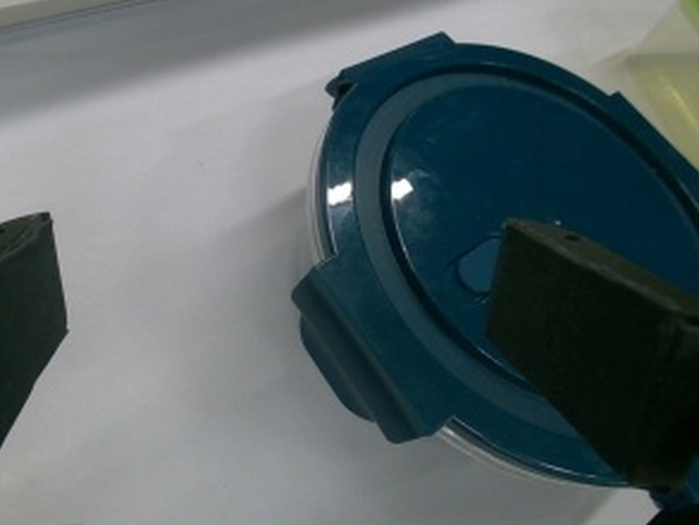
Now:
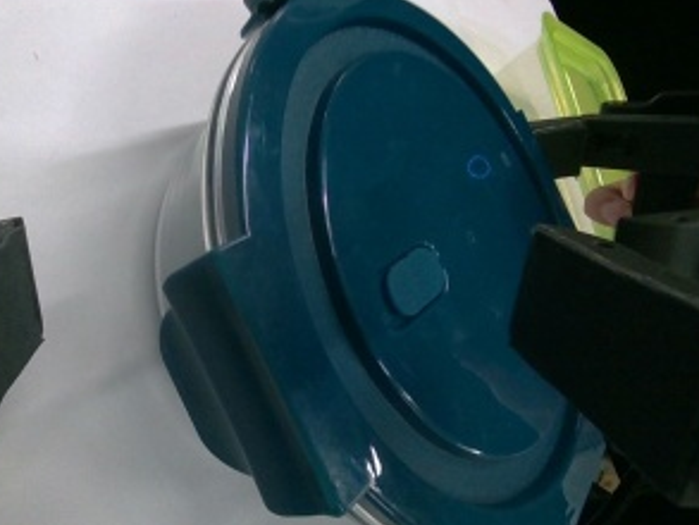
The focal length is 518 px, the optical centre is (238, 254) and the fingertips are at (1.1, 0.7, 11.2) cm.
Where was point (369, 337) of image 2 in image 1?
[445, 311]
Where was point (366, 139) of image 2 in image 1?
[430, 165]
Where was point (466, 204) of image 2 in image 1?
[542, 194]
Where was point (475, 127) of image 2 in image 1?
[552, 126]
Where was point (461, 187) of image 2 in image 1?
[535, 182]
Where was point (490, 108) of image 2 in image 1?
[575, 102]
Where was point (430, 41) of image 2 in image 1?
[498, 68]
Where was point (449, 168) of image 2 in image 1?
[520, 169]
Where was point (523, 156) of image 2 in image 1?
[623, 133]
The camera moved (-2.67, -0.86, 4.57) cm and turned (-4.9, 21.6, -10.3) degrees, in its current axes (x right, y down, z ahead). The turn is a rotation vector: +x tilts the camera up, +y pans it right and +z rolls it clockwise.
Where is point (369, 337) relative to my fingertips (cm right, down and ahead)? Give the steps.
In image 1: (445, 311)
Lens distortion: small
Without the rotation = (445, 311) rotated by (4.9, -21.6, 10.3) degrees = (231, 280)
Disparity in x = 231 − 369 = -138 px
Pixels from centre = 231 − 238 = -7 px
Depth = (focal length × move right − pixels from centre × move ahead) ÷ disparity = (518 × (-2.67) − (-7) × 4.57) ÷ (-138) = (-1383.06 − (-31.99)) ÷ (-138) = -1351.07 ÷ (-138) = 9.8 cm
Right of the camera = (x − centre x) × depth ÷ focal length = (369 − 238) × 9.8 ÷ 518 = 2.5 cm
Down from the camera = (y − centre y) × depth ÷ focal length = (337 − 254) × 9.8 ÷ 518 = 1.6 cm
Offset = (right, down, depth) − fingertips = (2.5, 1.6, 9.8) − (1.1, 0.7, 11.2) = (1.4, 0.9, -1.4) cm
Between the fingers? yes
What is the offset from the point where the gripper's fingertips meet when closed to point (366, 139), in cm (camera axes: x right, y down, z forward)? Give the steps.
In image 1: (430, 165)
Lens distortion: small
Without the rotation = (430, 165) rotated by (4.9, -21.6, 10.3) degrees = (245, 143)
Disparity in x = 245 − 366 = -121 px
Pixels from centre = 245 − 238 = 7 px
Depth = (focal length × move right − pixels from centre × move ahead) ÷ disparity = (518 × (-2.67) − 7 × 4.57) ÷ (-121) = (-1383.06 − 31.99) ÷ (-121) = -1415.05 ÷ (-121) = 11.7 cm
Right of the camera = (x − centre x) × depth ÷ focal length = (366 − 238) × 11.7 ÷ 518 = 2.9 cm
Down from the camera = (y − centre y) × depth ÷ focal length = (139 − 254) × 11.7 ÷ 518 = -2.6 cm
Offset = (right, down, depth) − fingertips = (2.9, -2.6, 11.7) − (1.1, 0.7, 11.2) = (1.8, -3.3, 0.5) cm
Between the fingers? no
